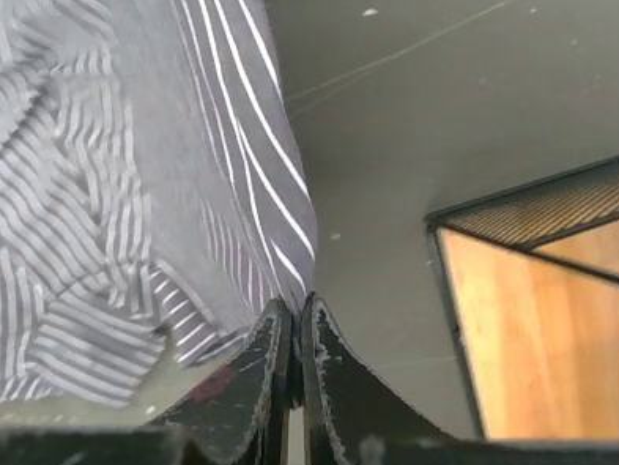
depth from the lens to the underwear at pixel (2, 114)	11.1 inches.
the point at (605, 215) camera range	9.7 inches.
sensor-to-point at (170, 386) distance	12.4 inches.
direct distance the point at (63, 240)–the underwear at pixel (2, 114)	2.5 inches.
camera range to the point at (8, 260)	11.5 inches.
